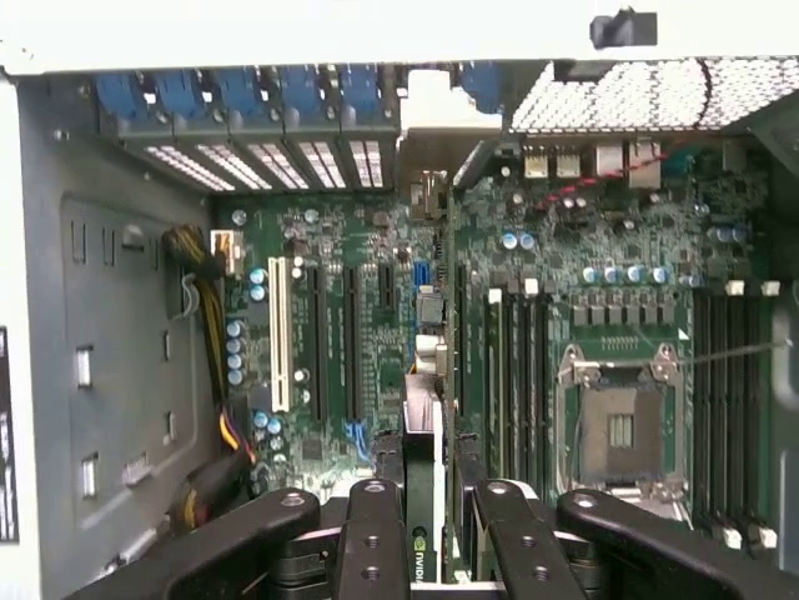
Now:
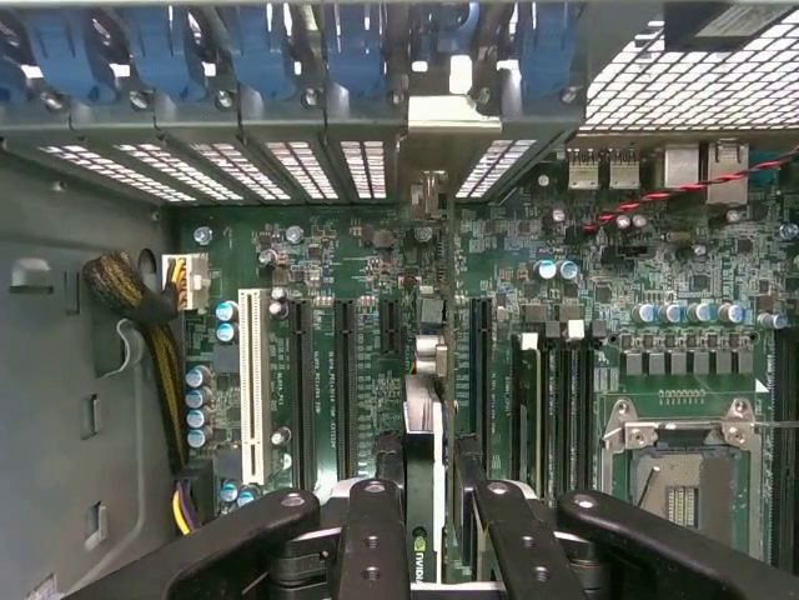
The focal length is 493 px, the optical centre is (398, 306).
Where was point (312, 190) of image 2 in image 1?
[327, 181]
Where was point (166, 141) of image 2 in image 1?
[232, 143]
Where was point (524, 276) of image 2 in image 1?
[493, 248]
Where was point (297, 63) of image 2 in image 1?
[322, 91]
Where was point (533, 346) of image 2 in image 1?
[498, 300]
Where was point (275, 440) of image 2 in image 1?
[297, 377]
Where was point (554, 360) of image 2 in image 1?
[517, 314]
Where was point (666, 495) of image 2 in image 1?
[608, 421]
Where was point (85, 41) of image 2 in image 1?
[191, 79]
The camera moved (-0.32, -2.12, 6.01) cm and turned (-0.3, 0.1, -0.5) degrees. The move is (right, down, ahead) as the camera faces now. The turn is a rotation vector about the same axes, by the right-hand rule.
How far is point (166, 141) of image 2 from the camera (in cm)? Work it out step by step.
Match in image 1: (232, 143)
Lens distortion: small
With the camera's turn undone = (232, 143) rotated by (0.3, -0.1, 0.5) degrees = (232, 139)
Parallax in x = 232 - 166 = 66 px
Pixels from centre = 232 - 398 = -166 px
Depth = (focal length · move right - pixels from centre · move ahead) / parallax = (493 · (-0.32) - (-166) · 6.01) / 66 = (-157.76 - (-997.66)) / 66 = 839.9 / 66 = 12.7 cm
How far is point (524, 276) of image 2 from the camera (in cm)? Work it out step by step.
Match in image 1: (493, 248)
Lens distortion: small
With the camera's turn undone = (493, 248) rotated by (0.3, -0.1, 0.5) degrees = (493, 246)
Parallax in x = 493 - 524 = -31 px
Pixels from centre = 493 - 398 = 95 px
Depth = (focal length · move right - pixels from centre · move ahead) / parallax = (493 · (-0.32) - 95 · 6.01) / (-31) = (-157.76 - 570.95) / (-31) = -728.71 / (-31) = 23.5 cm
